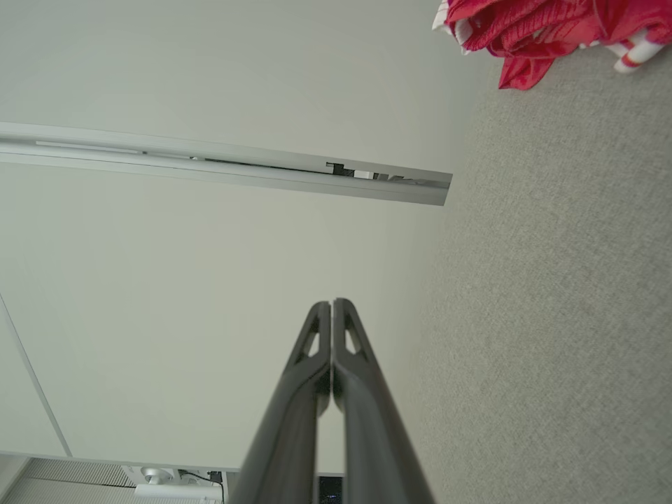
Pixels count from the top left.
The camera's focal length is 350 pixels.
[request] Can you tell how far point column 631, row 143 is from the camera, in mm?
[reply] 164 mm.
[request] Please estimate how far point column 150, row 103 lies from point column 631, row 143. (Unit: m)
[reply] 0.713 m.
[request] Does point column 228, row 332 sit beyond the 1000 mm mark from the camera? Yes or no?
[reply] No.
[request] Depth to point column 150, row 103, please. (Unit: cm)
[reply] 64.3 cm.
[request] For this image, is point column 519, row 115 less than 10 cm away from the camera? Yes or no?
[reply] No.
